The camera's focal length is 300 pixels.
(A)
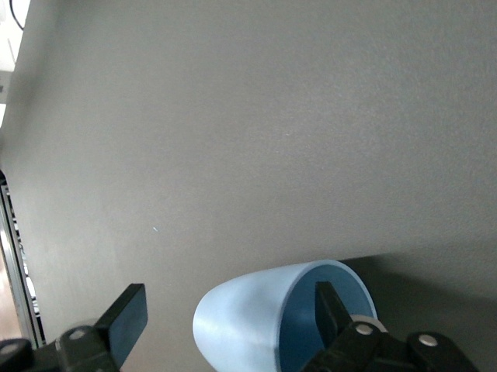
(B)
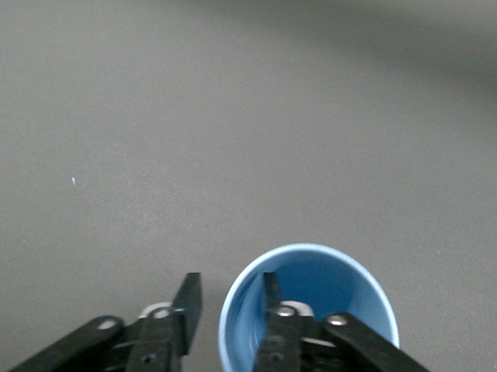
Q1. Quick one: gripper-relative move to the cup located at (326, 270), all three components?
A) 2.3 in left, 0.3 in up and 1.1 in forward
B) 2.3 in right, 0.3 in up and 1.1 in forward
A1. B) 2.3 in right, 0.3 in up and 1.1 in forward

